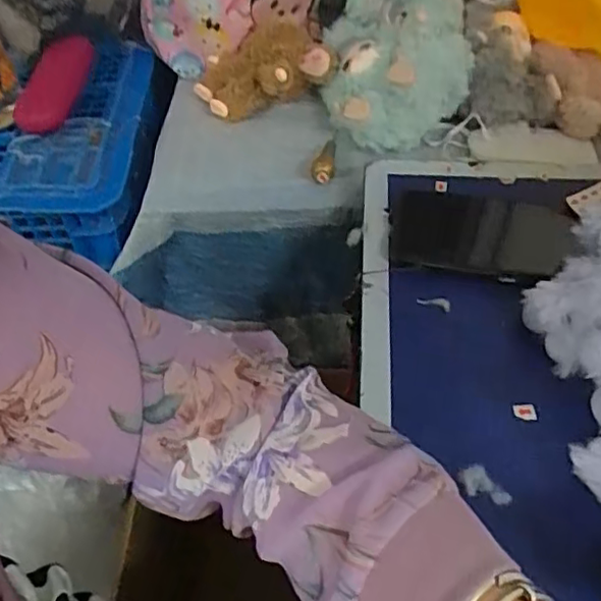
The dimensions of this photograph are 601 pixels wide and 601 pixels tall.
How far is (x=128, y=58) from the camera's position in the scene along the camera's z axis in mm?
675

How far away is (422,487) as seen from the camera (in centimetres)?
28.4

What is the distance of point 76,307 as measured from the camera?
10.22 inches

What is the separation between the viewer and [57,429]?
0.251 meters

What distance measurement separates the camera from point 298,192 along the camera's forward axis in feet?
1.785

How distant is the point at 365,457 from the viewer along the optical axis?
292 millimetres

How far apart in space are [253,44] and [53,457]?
45.9 cm

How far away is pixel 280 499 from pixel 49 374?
12.3 centimetres

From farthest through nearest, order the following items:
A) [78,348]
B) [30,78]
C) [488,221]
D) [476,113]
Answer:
[30,78], [476,113], [488,221], [78,348]

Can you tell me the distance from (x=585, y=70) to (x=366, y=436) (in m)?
0.485

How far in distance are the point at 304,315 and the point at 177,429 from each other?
0.375 m

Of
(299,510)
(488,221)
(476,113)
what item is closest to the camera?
(299,510)

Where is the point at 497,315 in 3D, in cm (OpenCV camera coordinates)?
(13.5, 1.0, 42.9)

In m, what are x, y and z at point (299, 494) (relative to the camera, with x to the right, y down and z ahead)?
(0.000, 0.091, 0.294)

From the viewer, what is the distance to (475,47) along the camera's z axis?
0.556 m

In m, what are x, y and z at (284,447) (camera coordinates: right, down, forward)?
(-0.008, 0.071, 0.303)

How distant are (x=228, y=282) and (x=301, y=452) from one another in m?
0.345

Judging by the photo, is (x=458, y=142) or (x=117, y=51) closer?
(x=458, y=142)

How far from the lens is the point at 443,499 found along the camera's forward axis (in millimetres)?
283

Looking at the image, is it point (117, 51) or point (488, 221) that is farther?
point (117, 51)

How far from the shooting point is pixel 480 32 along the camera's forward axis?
554mm

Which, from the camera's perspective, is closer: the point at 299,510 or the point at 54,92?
the point at 299,510

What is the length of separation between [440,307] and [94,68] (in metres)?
0.444
